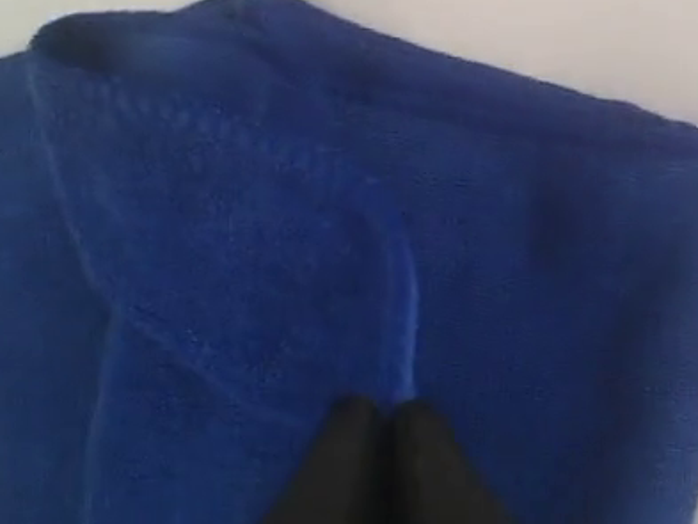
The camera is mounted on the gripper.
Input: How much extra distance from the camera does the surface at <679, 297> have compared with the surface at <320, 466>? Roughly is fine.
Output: About 98 mm.
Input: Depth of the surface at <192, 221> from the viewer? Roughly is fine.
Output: 215 mm or so.
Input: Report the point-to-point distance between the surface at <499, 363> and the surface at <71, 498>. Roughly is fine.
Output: The distance is about 118 mm.
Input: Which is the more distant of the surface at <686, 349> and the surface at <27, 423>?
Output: Looks like the surface at <27, 423>.
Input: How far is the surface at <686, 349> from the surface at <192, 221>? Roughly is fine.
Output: Looks like 119 mm.
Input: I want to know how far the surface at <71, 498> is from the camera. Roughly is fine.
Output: Roughly 236 mm from the viewpoint.
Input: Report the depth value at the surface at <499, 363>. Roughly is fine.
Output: I'd estimate 205 mm.
